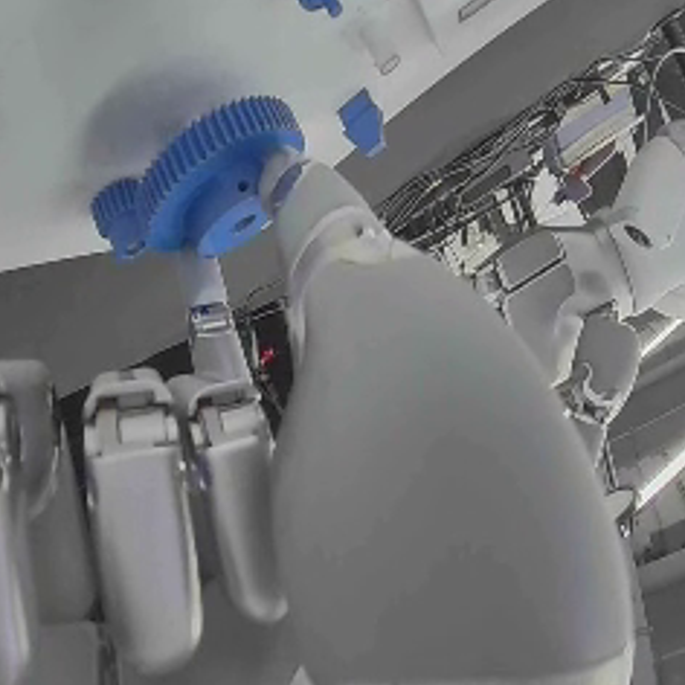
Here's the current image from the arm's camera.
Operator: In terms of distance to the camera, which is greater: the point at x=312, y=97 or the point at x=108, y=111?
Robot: It's the point at x=312, y=97.
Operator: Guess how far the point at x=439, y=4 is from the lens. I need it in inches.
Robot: Roughly 5.2 inches from the viewpoint.
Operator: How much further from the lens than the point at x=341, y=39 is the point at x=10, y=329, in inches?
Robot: Estimated 1.0 inches.
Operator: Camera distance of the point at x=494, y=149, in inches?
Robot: 19.9 inches from the camera.
